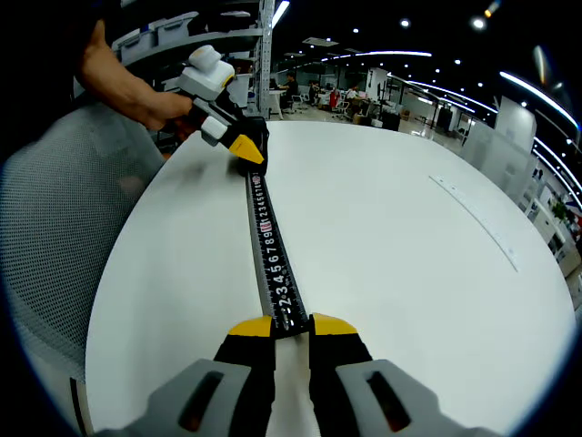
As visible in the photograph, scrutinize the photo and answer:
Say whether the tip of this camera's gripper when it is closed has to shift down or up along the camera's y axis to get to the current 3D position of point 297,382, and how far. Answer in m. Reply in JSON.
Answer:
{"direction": "down", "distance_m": 0.041}

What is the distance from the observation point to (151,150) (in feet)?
0.992

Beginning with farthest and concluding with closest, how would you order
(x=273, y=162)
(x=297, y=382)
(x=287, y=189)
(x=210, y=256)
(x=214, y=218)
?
(x=273, y=162), (x=287, y=189), (x=214, y=218), (x=210, y=256), (x=297, y=382)

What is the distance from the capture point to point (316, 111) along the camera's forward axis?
451.6 centimetres

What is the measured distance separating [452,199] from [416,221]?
0.171 meters

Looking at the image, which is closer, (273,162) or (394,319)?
(394,319)

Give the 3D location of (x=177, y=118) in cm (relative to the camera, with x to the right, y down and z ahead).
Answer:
(-17.7, -16.0, 21.9)

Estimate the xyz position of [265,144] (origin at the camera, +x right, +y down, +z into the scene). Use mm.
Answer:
(-43, -119, 266)

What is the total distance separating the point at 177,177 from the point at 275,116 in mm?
4112

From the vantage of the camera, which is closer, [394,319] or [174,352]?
[174,352]

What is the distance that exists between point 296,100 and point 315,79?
1554 millimetres

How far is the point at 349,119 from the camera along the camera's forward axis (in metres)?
4.092

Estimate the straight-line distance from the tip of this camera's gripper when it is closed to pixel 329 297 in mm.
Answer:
33

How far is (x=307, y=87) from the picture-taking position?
180.67 inches

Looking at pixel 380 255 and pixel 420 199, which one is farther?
pixel 420 199

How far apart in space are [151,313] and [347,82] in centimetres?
681.4

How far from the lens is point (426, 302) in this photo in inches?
5.48

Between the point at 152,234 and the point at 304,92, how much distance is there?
5.892 metres

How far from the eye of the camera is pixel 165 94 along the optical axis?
179 mm

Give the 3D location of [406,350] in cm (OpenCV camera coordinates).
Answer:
(8.7, 9.8, 10.9)

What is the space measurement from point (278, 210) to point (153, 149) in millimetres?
331

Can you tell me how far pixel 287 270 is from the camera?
0.149 m

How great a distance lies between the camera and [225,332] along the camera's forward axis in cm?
11.8

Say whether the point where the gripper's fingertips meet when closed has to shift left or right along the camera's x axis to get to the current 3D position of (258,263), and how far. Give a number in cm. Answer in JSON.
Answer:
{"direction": "left", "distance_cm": 3.5}

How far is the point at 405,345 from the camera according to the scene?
0.112 m

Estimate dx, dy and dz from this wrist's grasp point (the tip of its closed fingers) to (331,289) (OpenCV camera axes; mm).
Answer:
(27, -8, 27)

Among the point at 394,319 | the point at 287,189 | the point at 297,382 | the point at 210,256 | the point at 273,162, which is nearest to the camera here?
the point at 297,382
